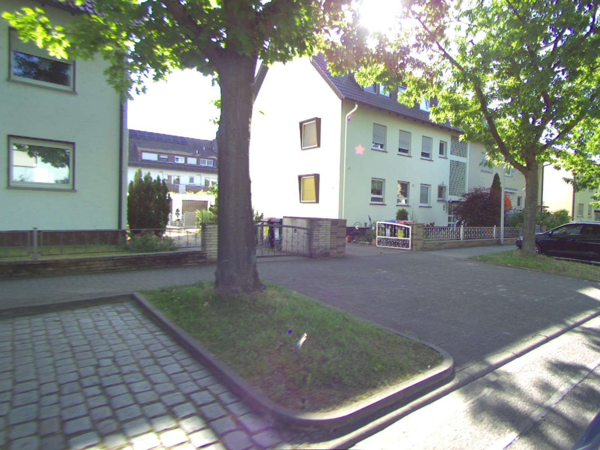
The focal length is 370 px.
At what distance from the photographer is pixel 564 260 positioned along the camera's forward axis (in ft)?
38.5

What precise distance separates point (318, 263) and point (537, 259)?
7.25 metres

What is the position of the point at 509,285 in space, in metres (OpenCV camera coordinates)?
(4.56, 1.26, 7.89)

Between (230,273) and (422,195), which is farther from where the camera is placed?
(422,195)

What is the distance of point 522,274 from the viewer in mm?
9376

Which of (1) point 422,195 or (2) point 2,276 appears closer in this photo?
(2) point 2,276

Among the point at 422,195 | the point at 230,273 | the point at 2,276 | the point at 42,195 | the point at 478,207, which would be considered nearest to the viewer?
the point at 230,273

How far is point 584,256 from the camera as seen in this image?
12497mm

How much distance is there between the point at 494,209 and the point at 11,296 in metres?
20.1

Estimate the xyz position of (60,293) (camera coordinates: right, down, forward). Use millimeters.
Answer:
(-3543, 976, 5744)

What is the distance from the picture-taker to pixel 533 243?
12.4 meters

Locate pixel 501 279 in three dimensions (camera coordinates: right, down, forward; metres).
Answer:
(4.81, 1.25, 8.64)

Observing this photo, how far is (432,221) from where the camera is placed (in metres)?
20.6

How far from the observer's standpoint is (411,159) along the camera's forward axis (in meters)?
21.1

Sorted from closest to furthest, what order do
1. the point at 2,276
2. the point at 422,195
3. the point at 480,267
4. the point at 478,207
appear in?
the point at 2,276 < the point at 480,267 < the point at 478,207 < the point at 422,195

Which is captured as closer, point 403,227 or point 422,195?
point 403,227

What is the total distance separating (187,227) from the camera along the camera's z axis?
8.70m

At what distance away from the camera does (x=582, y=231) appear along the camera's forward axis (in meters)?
12.8

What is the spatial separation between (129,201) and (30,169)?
2.73 m

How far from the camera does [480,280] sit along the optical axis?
8.37m

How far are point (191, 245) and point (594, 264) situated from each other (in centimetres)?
1200

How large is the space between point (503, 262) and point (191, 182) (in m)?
49.2

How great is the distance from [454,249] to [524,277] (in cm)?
500
